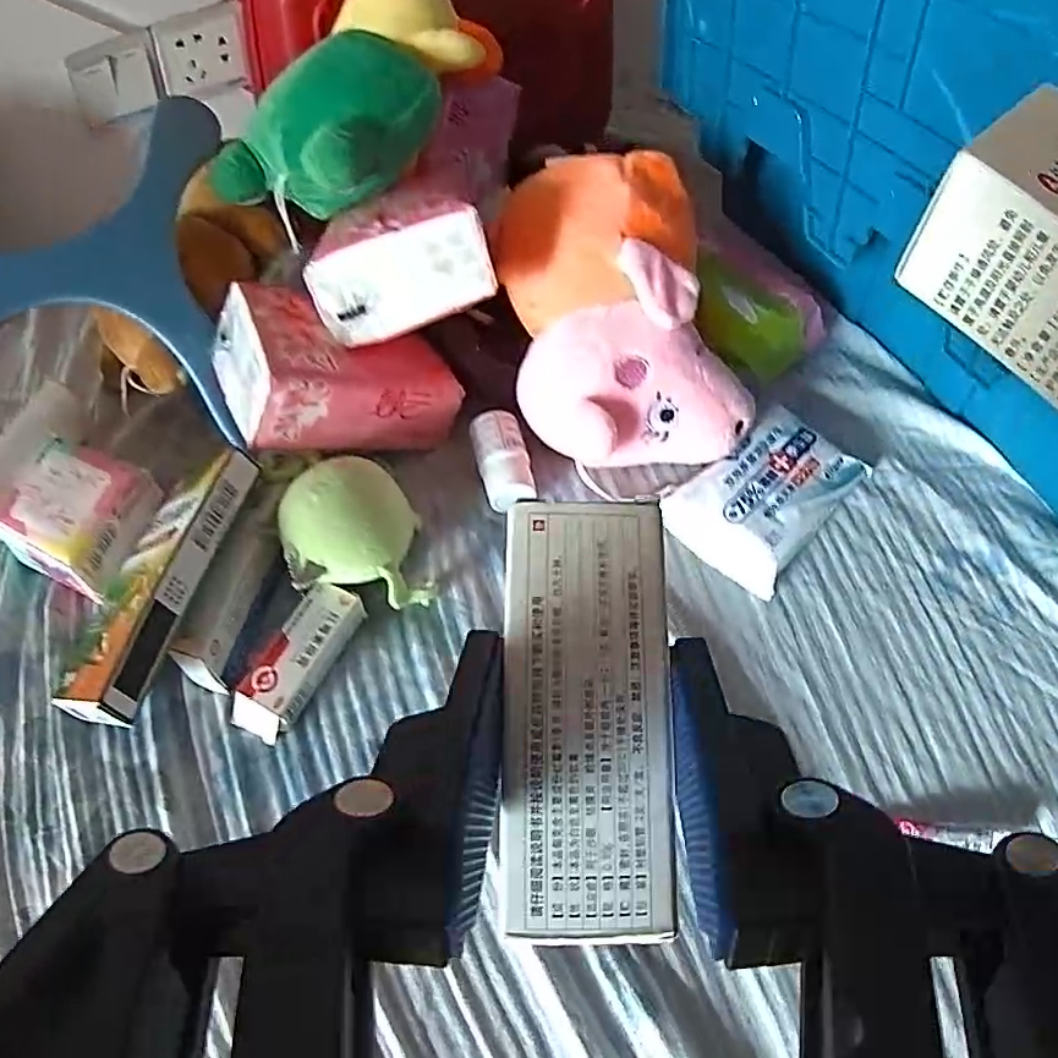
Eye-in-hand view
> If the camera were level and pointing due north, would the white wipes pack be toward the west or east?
east
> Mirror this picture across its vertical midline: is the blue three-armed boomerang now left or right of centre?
right
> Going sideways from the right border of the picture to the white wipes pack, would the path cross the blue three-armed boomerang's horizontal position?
no
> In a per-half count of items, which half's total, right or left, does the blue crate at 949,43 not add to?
left
